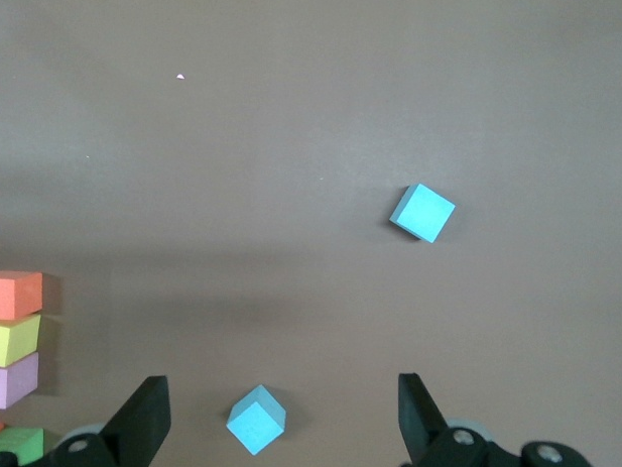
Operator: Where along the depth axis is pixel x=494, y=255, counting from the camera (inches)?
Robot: It's 23.3 inches away.
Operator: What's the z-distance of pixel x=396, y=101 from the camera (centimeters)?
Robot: Close to 57.5 centimeters.
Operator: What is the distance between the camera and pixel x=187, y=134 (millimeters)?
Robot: It's roughly 584 millimeters from the lens.
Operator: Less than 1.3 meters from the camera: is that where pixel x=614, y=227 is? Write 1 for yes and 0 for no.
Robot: 1
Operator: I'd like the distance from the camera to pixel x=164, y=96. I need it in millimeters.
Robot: It's about 580 millimeters away.
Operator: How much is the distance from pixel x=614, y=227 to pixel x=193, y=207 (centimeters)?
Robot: ~63.8 centimeters
